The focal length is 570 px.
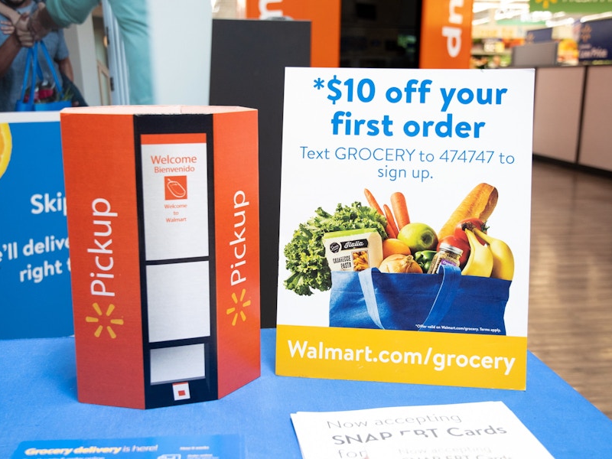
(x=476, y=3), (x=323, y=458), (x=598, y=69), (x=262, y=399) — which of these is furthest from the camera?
(x=476, y=3)

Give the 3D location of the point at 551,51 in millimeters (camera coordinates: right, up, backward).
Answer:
(4267, 3087, -9967)

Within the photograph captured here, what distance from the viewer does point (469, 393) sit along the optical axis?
0.78 metres

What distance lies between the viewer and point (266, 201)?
1.09 m

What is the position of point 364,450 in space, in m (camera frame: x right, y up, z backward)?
(0.06, -0.25, -0.64)

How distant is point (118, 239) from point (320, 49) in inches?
167

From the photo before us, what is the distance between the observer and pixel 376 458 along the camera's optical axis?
0.62m

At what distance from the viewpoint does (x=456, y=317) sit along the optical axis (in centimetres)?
79

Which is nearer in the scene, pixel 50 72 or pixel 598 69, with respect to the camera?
pixel 50 72

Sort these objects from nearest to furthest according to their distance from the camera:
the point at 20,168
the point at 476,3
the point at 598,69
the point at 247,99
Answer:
1. the point at 247,99
2. the point at 20,168
3. the point at 598,69
4. the point at 476,3

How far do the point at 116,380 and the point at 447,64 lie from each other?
477 centimetres

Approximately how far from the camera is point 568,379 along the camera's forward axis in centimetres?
257

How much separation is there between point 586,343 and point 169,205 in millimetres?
2840

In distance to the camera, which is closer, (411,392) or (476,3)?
(411,392)

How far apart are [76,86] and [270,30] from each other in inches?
30.2

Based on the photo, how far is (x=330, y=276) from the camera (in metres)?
0.81

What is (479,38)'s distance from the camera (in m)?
16.1

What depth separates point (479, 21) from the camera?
19.6 m

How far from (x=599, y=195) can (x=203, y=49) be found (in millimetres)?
6585

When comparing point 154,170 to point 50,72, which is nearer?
point 154,170

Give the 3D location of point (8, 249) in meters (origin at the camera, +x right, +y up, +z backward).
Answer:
(-0.75, -0.05, -1.43)

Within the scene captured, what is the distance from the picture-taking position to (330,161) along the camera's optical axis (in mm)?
812

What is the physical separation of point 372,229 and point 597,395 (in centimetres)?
214
